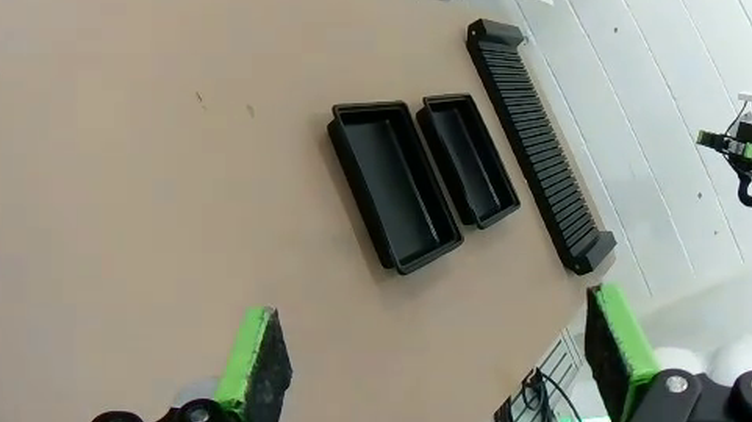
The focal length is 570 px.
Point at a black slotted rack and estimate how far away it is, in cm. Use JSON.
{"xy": [582, 244], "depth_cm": 96.1}
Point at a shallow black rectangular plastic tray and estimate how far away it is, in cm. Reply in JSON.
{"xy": [401, 202], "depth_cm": 64.2}
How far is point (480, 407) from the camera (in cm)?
59.8
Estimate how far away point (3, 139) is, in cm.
30.1
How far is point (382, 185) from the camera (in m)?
0.63
